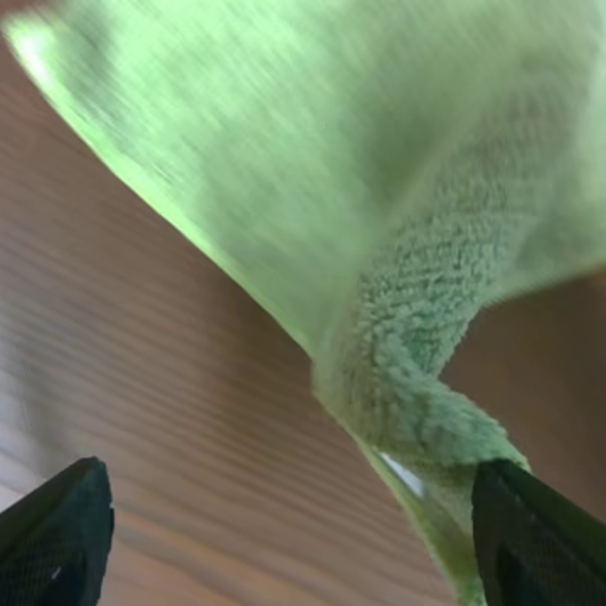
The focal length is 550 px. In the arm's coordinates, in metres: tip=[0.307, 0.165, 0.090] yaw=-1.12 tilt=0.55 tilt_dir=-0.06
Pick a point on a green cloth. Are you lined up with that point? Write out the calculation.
Green cloth: at (411, 157)
Spot straight below the gripper: (203, 412)
Error right in the image ≈ 0.077 m
Error up in the image ≈ 0.095 m
Image right, in the arm's axes = (cos(yaw), sin(yaw)) = (cos(-1.12), sin(-1.12)) = (0.436, -0.900)
Image up, in the arm's axes = (-sin(yaw), cos(yaw)) = (0.900, 0.436)
Move = error right × image right + error up × image up = 0.077 × (0.436, -0.900) + 0.095 × (0.900, 0.436) = (0.119, -0.028) m
Goal = tip + move = (0.307, 0.165) + (0.119, -0.028) = (0.426, 0.137) m
Distance to move = √(0.119² + (-0.028)²) = 0.122 m
Lined up (within 0.02 m)? 0.122 ≥ 0.02, so no
